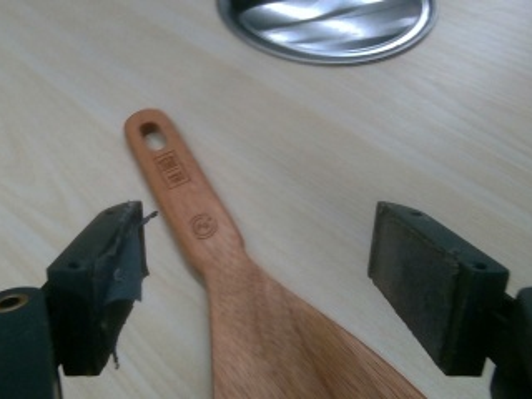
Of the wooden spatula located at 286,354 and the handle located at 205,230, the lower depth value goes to the wooden spatula.
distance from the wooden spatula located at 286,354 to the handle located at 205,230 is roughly 5.6 cm
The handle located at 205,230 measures 2.3 cm across.
